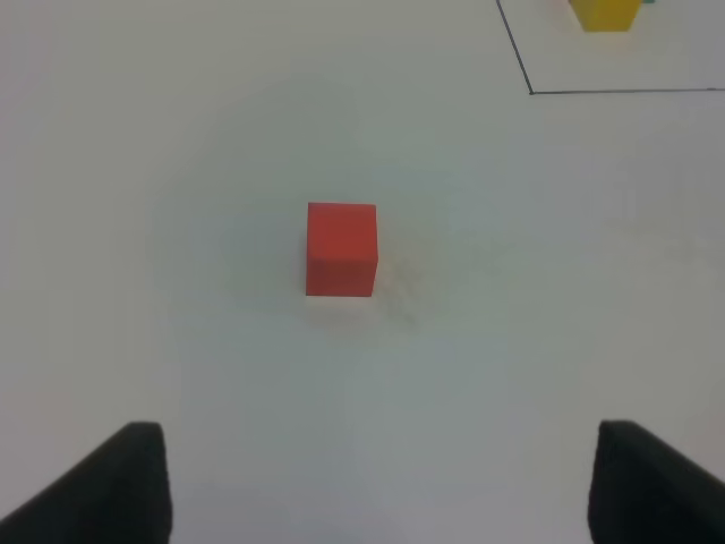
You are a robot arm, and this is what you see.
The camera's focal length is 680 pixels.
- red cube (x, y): x=340, y=247
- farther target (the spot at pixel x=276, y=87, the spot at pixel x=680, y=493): the spot at pixel x=276, y=87
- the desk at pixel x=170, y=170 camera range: 16.0in
